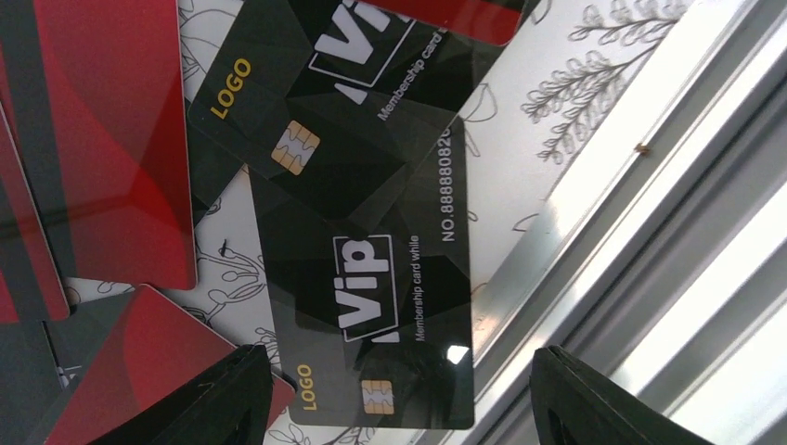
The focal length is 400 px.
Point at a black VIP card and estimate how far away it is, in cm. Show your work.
Pixel: (369, 292)
Edges: (269, 280), (468, 274)
Size in pixels = sqrt((468 - 269)^2 + (280 - 274)^2) = 199 px
Actual size: about 5.3 cm
Distance from the camera = focal length * actual size / size in pixels = 400 * 5.3 / 199 = 10.7 cm
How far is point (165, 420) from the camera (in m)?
0.06
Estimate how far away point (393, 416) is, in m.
0.11
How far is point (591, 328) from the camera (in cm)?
11.3
